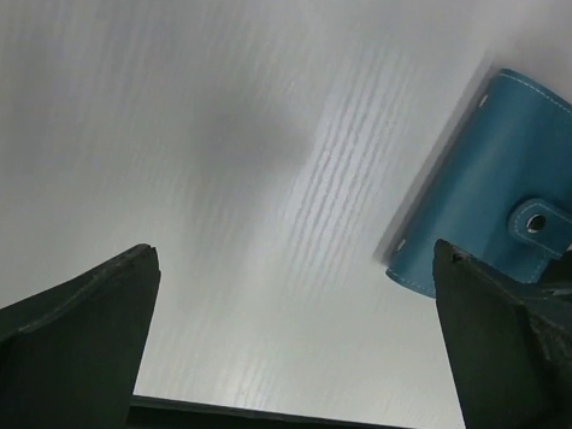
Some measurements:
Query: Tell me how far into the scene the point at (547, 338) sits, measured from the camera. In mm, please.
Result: The point at (547, 338) lies at roughly 80 mm from the camera.
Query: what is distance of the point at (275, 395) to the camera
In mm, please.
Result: In this image, the depth of the point at (275, 395) is roughly 244 mm.
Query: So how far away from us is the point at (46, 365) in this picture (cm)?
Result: Along the camera's viewing axis, the point at (46, 365) is 8.5 cm out.
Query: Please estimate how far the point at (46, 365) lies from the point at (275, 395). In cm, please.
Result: The 3D distance between the point at (46, 365) and the point at (275, 395) comes to 17.7 cm.
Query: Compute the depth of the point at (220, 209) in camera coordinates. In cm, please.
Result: From the lens, the point at (220, 209) is about 20.0 cm away.
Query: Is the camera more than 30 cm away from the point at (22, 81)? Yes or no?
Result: no
